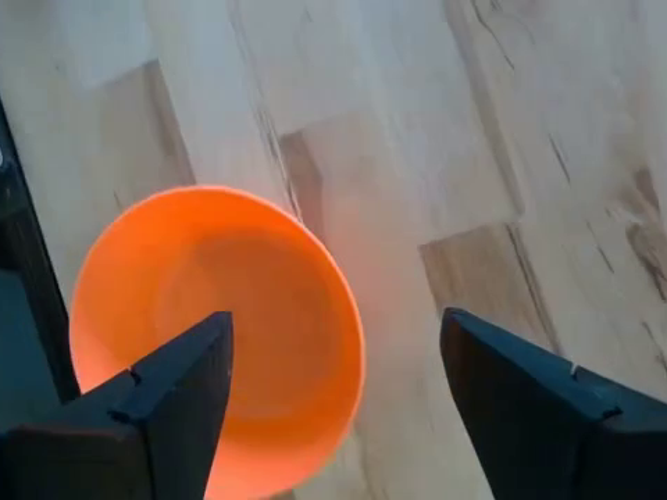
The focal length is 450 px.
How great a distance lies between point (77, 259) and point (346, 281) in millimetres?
135

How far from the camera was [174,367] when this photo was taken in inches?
2.91

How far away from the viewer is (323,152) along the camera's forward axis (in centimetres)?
19.4

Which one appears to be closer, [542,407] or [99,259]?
[542,407]

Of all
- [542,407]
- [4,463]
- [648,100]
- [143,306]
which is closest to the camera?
[4,463]

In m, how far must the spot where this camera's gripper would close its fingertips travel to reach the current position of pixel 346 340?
0.087

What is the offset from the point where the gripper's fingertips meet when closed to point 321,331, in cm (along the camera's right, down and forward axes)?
(-0.8, 1.6, 9.0)

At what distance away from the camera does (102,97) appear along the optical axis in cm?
20.7

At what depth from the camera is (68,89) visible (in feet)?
0.686

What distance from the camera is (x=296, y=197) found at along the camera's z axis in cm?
19.8

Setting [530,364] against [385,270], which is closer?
[530,364]

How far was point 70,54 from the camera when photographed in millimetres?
207

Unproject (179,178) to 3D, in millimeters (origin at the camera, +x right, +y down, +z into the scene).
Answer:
(-70, -33, 206)

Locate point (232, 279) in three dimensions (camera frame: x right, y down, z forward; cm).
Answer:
(-4.6, 1.4, 20.5)

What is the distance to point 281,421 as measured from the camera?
0.673 feet

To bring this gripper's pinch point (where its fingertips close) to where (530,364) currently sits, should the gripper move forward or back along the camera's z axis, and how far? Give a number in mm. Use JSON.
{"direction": "back", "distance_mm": 29}

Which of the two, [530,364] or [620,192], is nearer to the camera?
[530,364]

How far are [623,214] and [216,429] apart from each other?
16.5 centimetres

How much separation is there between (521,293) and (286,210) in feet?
0.332

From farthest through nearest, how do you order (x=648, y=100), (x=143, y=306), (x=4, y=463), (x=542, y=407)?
(x=143, y=306) → (x=648, y=100) → (x=542, y=407) → (x=4, y=463)

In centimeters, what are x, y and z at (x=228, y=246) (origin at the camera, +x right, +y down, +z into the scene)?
(-4.7, -0.2, 20.4)

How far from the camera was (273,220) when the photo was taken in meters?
0.190

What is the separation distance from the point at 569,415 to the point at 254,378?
16.1 centimetres

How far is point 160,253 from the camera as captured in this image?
20.2 cm

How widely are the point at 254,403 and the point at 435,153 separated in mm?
135

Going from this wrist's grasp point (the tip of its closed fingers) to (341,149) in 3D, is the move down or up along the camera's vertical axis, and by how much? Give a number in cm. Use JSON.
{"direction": "up", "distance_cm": 6.1}
